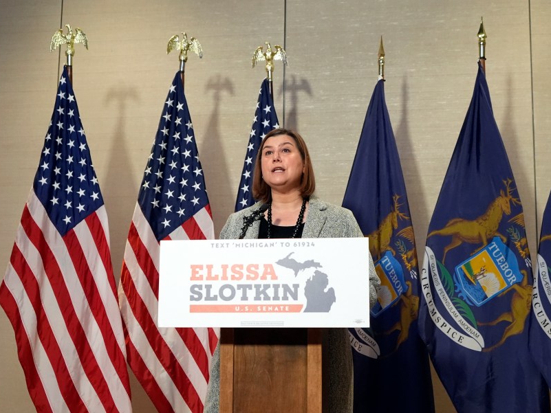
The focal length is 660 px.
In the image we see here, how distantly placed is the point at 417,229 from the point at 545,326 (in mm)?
951

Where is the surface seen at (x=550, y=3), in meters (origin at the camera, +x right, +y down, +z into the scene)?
(1.58, -1.17, 3.79)

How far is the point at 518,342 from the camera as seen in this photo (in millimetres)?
3035

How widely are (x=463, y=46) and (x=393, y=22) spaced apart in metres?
0.43

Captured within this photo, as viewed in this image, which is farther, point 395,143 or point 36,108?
point 36,108

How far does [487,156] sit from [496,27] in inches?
39.0

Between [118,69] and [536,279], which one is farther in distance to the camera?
[118,69]

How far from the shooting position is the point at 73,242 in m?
3.42

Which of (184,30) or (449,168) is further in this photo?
(184,30)

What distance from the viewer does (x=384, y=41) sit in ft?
12.8

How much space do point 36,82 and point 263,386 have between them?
304 cm

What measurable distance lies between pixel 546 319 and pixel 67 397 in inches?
90.5

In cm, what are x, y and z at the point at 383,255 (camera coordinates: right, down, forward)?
(54, 25, 327)

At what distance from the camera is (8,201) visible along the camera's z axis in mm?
4065

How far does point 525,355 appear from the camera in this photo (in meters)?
3.01

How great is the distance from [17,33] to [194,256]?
3.09 meters

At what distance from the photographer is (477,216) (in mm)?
3172

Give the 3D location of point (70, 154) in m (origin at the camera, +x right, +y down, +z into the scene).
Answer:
(-1.10, -0.28, 3.55)

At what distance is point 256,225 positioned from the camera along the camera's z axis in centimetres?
239

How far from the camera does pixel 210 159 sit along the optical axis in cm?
397

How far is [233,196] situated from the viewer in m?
3.90
